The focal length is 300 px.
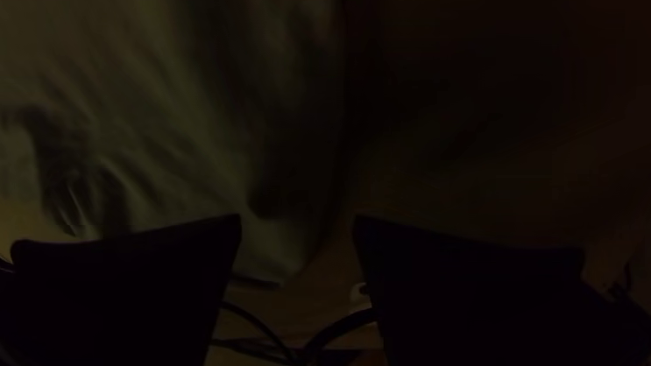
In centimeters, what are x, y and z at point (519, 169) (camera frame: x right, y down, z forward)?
(9.7, -0.4, 12.8)

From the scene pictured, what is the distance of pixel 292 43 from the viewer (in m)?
0.10

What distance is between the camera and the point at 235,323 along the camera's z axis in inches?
8.58

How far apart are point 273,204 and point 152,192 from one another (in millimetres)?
68

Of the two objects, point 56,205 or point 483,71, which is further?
point 56,205

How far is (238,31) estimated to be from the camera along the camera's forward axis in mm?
93

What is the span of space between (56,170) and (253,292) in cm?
15.4

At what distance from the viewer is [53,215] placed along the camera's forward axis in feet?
0.50

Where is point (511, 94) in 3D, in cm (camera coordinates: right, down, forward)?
(8.1, -3.5, 10.7)

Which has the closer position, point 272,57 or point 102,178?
point 272,57

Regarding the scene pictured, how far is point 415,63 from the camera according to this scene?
103 mm

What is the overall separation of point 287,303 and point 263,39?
0.539 ft

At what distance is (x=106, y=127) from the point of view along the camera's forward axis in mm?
121

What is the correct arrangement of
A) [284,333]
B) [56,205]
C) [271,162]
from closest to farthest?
[271,162], [56,205], [284,333]

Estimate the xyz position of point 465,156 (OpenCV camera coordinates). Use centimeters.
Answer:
(6.3, -1.0, 12.5)

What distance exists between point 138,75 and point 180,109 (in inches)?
0.99

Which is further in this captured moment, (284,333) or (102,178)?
(284,333)

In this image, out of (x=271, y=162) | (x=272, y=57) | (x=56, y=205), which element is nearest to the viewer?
(x=272, y=57)

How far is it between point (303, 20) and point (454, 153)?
8.4 centimetres

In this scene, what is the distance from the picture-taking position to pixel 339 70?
0.10 m

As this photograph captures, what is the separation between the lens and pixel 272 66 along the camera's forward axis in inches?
3.98

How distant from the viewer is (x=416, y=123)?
11.7 centimetres

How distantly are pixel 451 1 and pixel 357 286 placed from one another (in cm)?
15.9
